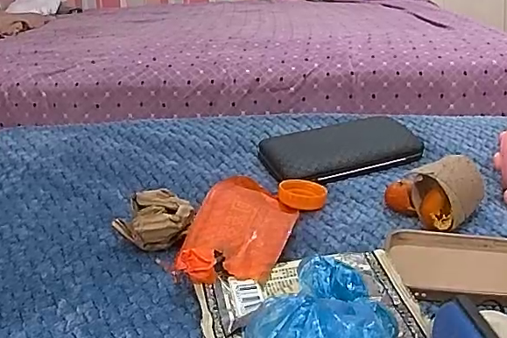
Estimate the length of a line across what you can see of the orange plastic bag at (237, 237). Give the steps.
True size ≈ 6.5 cm
Endpoints: (195, 216), (279, 258)
Size in the image = √((279 − 195)² + (258 − 216)²) = 94 px
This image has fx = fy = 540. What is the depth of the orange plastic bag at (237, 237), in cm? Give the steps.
Distance = focal length × true size / size in the image = 540 × 6.5 / 94 = 37.3 cm
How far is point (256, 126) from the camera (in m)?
0.576
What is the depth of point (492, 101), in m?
1.058
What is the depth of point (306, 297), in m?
0.235
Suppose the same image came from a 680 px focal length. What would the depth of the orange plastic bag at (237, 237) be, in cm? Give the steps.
Distance = focal length × true size / size in the image = 680 × 6.5 / 94 = 47.0 cm
